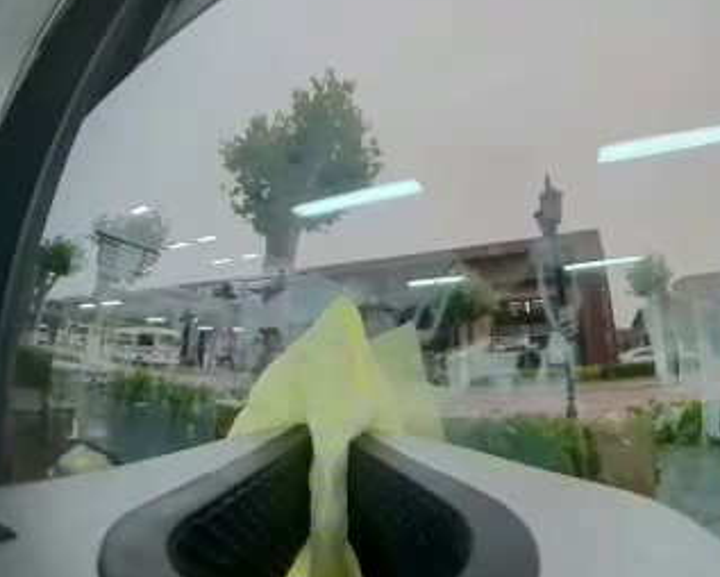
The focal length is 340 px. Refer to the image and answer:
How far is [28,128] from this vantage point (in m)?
0.455

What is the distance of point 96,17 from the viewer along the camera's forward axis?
55.1 centimetres

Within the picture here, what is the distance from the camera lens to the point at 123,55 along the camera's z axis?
63.5cm

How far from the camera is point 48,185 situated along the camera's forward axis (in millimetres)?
501

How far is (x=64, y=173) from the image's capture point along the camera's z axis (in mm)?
517

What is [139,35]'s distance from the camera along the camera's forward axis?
67.1 cm
